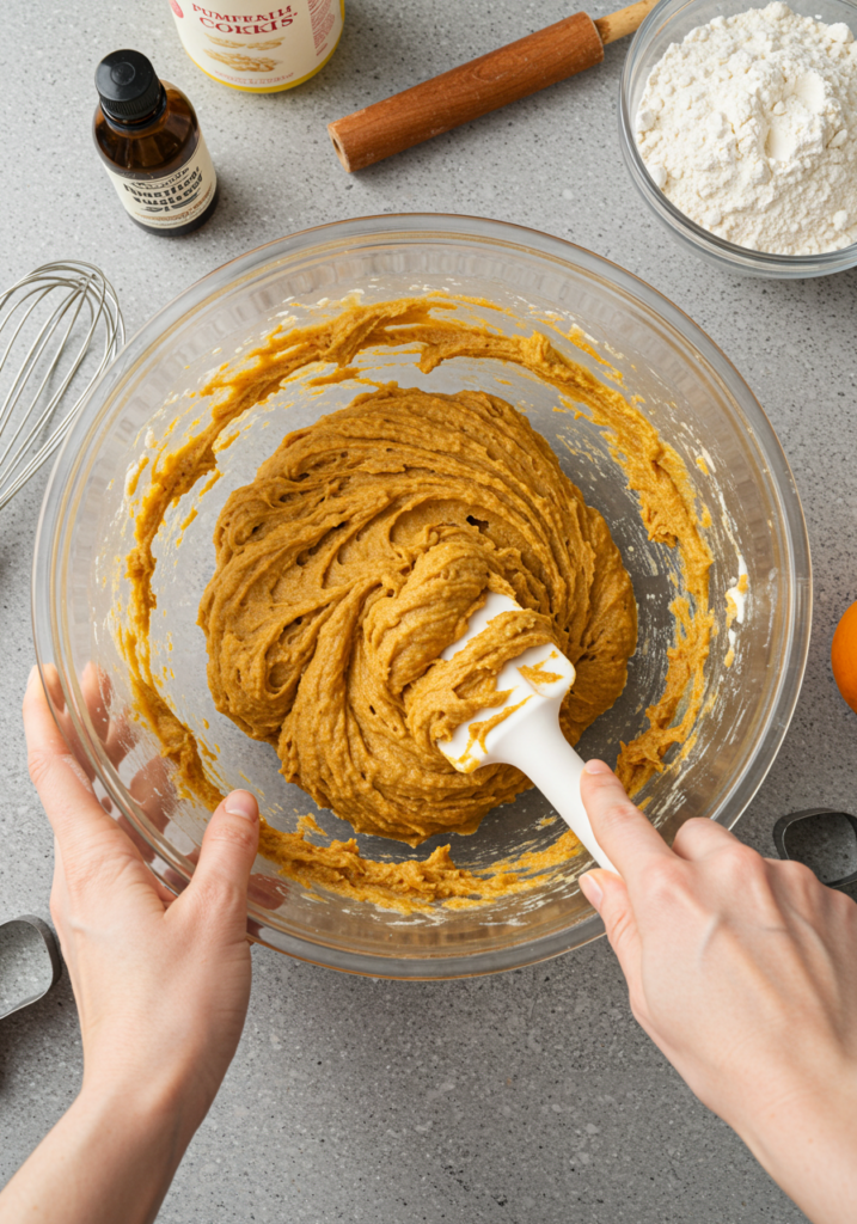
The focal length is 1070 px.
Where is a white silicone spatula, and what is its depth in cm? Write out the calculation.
Position in the image: (525, 726)
Edges: (479, 611), (608, 870)
Span in the image = √((608 - 479)² + (870 - 611)²) = 289 px
True span ≈ 10.8 cm
Distance from the camera = focal length · true span / span in the image = 1070 · 10.8 / 289 = 40.0 cm
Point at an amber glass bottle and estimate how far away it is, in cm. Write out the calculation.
Position in the image: (152, 146)
Edges: (112, 53), (189, 232)
Span in the image = √((189 - 112)² + (232 - 53)²) = 195 px
True span ≈ 7.7 cm
Distance from the camera = focal length · true span / span in the image = 1070 · 7.7 / 195 = 42.3 cm
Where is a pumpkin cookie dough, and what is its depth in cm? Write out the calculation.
Position in the image: (387, 574)
Edges: (338, 887), (475, 324)
Span in the image = √((475 - 338)² + (887 - 324)²) = 579 px
True span ≈ 23.6 cm
Distance from the camera = focal length · true span / span in the image = 1070 · 23.6 / 579 = 43.6 cm
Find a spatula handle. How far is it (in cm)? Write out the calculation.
Position in the image: (552, 772)
Edges: (521, 720), (616, 874)
Span in the image = √((616 - 521)² + (874 - 720)²) = 181 px
True span ≈ 6.7 cm
Distance from the camera = focal length · true span / span in the image = 1070 · 6.7 / 181 = 39.6 cm
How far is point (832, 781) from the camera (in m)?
0.458
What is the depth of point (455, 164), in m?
0.473
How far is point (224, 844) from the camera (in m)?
0.370
